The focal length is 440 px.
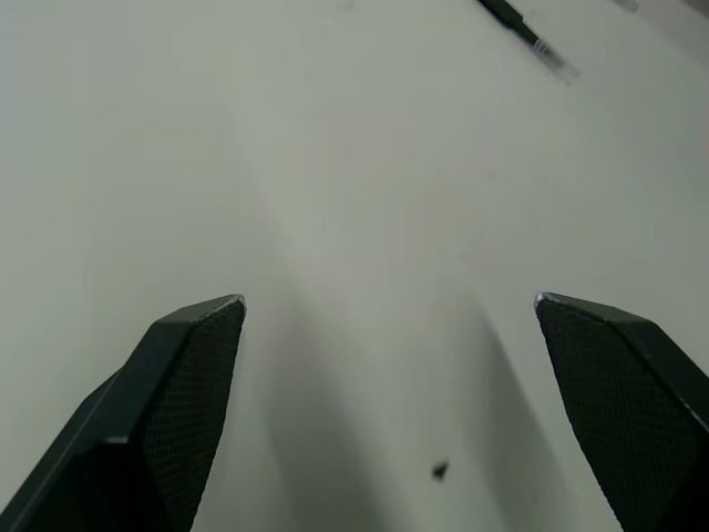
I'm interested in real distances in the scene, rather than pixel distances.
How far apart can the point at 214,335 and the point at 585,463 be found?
0.308 feet

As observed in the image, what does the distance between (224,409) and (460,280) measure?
7.9 centimetres

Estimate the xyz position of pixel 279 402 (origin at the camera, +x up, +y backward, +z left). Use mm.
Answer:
(-36, -113, 19)

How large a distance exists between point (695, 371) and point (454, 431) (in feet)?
0.200

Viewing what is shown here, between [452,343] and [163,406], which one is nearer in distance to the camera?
[163,406]

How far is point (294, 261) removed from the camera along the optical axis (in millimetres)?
135

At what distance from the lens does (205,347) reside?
0.077 m

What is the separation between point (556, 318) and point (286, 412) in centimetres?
6.9

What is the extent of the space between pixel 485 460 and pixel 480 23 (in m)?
0.193

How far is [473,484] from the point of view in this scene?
0.105 meters

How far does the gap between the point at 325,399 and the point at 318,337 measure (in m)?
0.017

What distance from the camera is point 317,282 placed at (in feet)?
0.434

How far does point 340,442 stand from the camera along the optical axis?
110 millimetres

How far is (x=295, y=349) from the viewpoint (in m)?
0.121

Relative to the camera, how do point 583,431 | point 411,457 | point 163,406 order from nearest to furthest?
point 163,406 < point 583,431 < point 411,457

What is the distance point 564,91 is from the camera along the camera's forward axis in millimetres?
183

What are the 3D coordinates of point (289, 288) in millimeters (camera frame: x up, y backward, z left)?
(-7, -131, 19)

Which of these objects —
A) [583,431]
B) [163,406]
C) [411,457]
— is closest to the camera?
[163,406]

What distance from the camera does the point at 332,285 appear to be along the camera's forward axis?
0.433 feet

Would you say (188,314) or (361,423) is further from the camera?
(361,423)

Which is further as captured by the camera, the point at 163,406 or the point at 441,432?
the point at 441,432

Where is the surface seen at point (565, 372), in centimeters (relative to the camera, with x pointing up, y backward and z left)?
(-2.2, -8.9, -4.3)

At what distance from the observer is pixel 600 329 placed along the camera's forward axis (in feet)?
0.248
